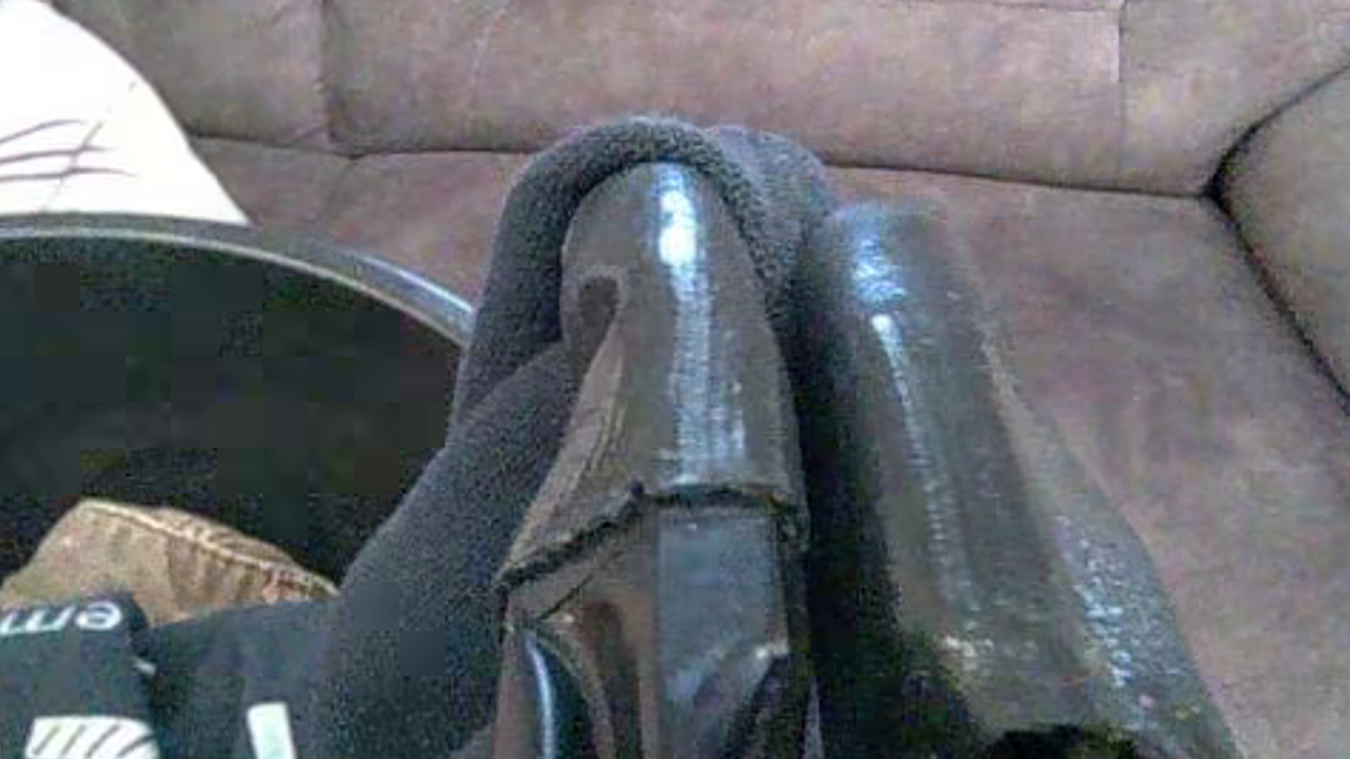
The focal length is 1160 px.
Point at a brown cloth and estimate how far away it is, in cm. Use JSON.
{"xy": [144, 549], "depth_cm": 32.9}
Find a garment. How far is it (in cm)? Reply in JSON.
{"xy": [389, 660], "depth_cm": 12.4}
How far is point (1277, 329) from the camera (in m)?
0.73
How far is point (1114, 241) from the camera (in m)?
0.79
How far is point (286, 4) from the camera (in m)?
0.84
